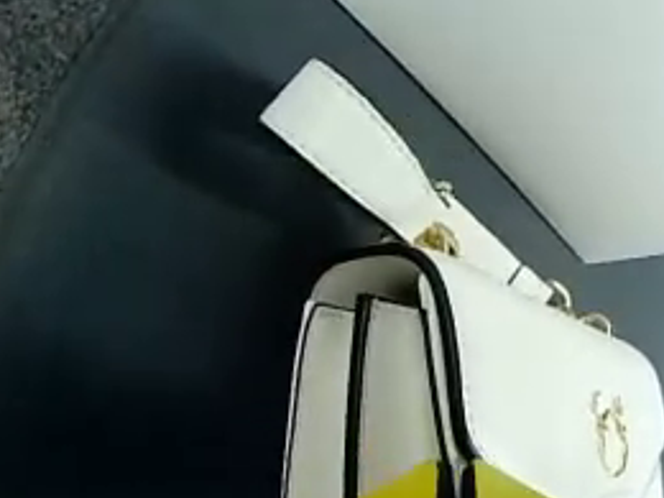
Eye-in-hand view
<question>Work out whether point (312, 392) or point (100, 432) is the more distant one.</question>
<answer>point (312, 392)</answer>
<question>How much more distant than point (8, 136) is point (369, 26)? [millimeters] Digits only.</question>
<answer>94</answer>
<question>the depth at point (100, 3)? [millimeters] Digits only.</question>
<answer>131</answer>
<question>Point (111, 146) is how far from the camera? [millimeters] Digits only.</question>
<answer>130</answer>
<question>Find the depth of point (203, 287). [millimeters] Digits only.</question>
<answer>143</answer>
